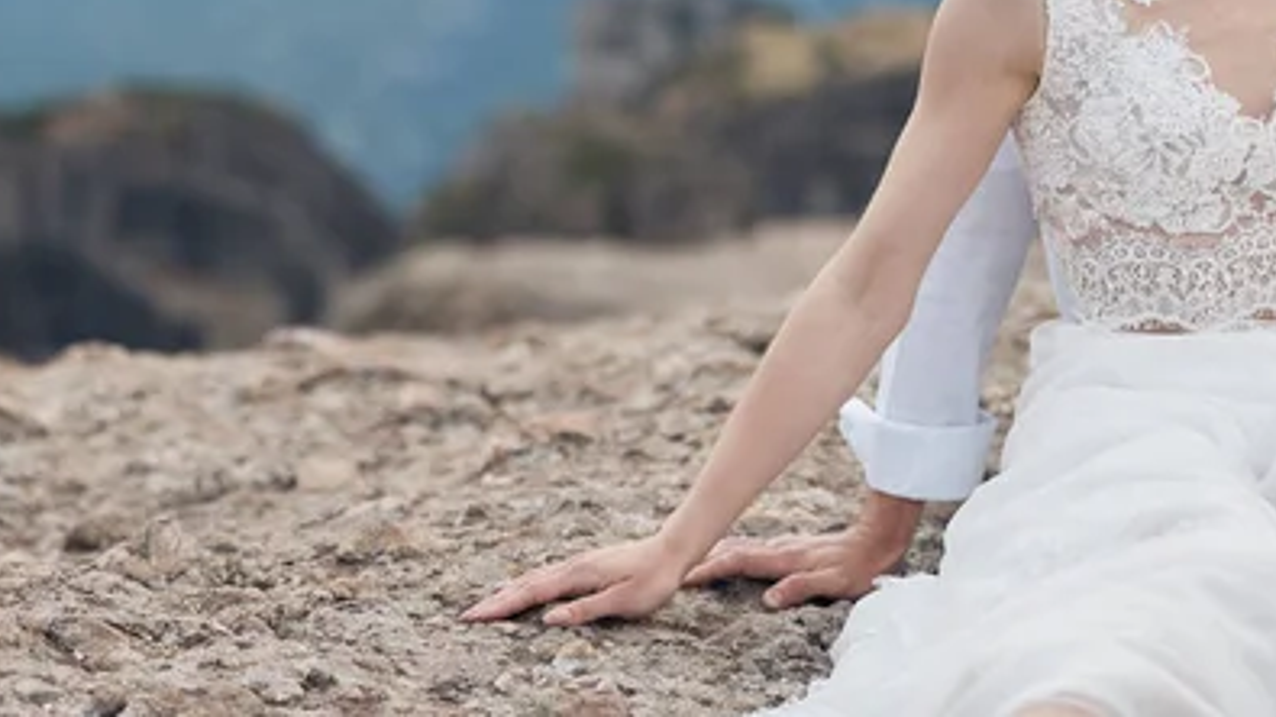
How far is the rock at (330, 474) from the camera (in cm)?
584.8
